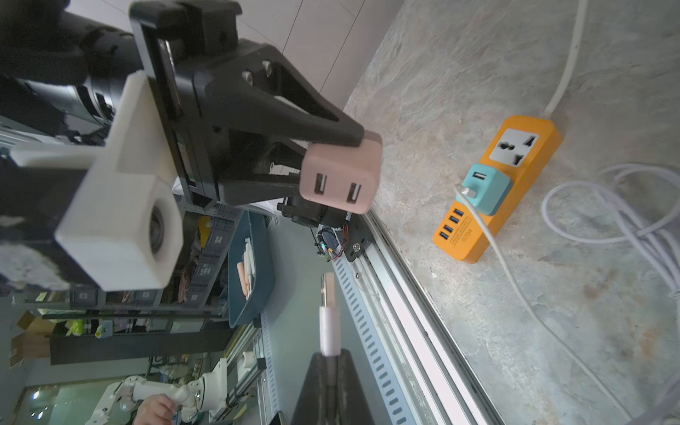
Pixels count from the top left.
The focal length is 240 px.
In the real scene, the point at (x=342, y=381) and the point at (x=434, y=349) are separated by 0.303 metres, point to point.
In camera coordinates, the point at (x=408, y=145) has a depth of 0.418 metres.
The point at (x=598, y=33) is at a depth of 0.244 metres.
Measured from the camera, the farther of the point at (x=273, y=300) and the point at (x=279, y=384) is the point at (x=273, y=300).
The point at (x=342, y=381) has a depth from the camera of 0.075 metres.
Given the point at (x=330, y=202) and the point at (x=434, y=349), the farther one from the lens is the point at (x=434, y=349).
